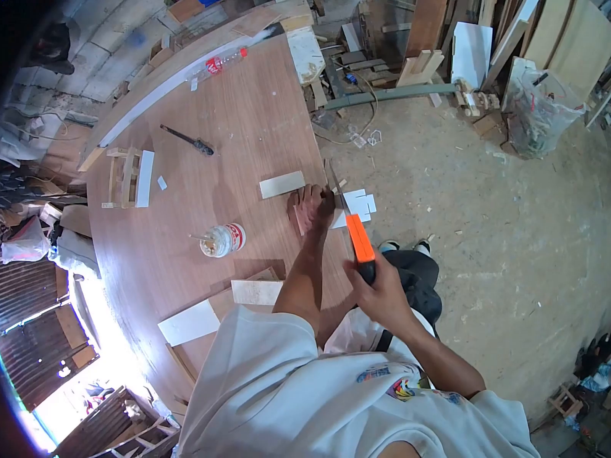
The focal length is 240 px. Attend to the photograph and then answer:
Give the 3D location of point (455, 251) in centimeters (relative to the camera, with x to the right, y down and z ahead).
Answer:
(92.3, 13.8, 123.4)

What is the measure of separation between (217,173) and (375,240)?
98.1cm

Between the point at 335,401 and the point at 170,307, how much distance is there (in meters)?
0.809

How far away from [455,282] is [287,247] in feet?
3.956

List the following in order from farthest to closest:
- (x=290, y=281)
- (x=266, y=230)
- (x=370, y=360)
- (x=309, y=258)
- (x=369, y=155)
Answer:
1. (x=369, y=155)
2. (x=266, y=230)
3. (x=309, y=258)
4. (x=290, y=281)
5. (x=370, y=360)

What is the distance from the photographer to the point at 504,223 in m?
1.165

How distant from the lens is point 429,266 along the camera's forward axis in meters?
0.749

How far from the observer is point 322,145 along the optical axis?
4.329 feet

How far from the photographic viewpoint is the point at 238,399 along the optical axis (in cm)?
14.4

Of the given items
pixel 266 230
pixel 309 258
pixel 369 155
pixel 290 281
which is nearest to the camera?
pixel 290 281

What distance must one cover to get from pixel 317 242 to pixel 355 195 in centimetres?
16.0

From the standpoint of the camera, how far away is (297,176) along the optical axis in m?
0.599

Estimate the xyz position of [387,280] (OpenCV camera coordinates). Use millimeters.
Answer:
(106, 68, 289)

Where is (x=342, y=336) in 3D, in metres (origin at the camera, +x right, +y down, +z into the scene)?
(0.075, 0.232, 0.464)

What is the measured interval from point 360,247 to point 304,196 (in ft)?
0.944

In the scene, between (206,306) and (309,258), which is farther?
(206,306)

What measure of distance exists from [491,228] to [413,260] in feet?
3.042

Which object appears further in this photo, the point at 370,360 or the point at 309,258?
the point at 309,258

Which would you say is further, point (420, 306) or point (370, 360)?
point (420, 306)

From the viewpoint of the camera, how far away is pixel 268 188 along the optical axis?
61.3cm

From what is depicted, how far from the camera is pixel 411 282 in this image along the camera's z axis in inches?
20.68

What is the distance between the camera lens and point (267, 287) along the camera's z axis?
597 millimetres

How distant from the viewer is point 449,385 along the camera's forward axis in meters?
0.264
